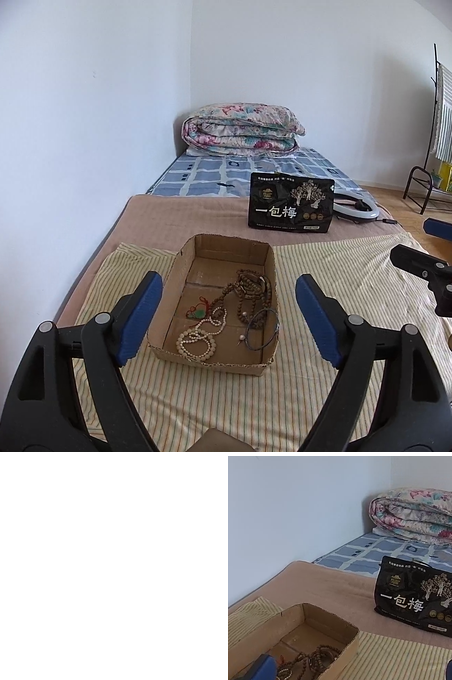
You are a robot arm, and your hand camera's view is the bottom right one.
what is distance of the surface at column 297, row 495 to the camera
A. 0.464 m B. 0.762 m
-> B. 0.762 m
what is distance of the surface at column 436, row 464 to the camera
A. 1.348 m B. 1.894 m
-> A. 1.348 m
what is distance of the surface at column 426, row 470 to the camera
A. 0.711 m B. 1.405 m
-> B. 1.405 m
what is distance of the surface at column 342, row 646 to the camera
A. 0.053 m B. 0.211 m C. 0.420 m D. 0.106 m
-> C. 0.420 m
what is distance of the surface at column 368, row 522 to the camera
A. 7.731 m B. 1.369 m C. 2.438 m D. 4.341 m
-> B. 1.369 m
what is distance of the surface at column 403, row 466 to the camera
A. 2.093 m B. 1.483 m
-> B. 1.483 m
